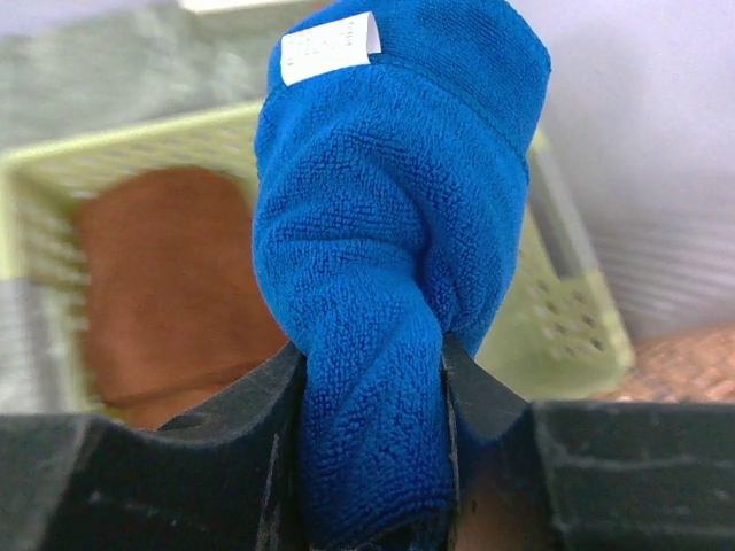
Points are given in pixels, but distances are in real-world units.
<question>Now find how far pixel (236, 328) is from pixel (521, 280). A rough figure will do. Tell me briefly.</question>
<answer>distance from pixel (521, 280) to pixel (236, 328) is roughly 195 mm</answer>
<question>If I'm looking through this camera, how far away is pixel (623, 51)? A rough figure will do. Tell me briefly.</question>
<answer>The photo places pixel (623, 51) at a depth of 256 mm.</answer>
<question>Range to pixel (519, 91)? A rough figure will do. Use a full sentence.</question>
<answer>From the viewpoint of this photo, pixel (519, 91) is 131 mm away.</answer>
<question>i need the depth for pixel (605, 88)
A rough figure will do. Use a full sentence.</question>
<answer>In this image, the depth of pixel (605, 88) is roughly 278 mm.</answer>
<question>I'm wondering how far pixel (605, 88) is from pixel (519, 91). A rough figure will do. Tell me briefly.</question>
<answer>The straight-line distance between pixel (519, 91) and pixel (605, 88) is 185 mm.</answer>
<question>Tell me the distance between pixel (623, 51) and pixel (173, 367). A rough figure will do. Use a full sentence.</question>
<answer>A string stretched from pixel (623, 51) to pixel (173, 367) would measure 288 mm.</answer>
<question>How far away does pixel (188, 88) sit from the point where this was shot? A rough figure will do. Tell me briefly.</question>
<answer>From the lens, pixel (188, 88) is about 368 mm away.</answer>
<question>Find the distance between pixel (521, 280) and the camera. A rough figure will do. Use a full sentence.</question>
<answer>From where the picture was taken, pixel (521, 280) is about 344 mm away.</answer>
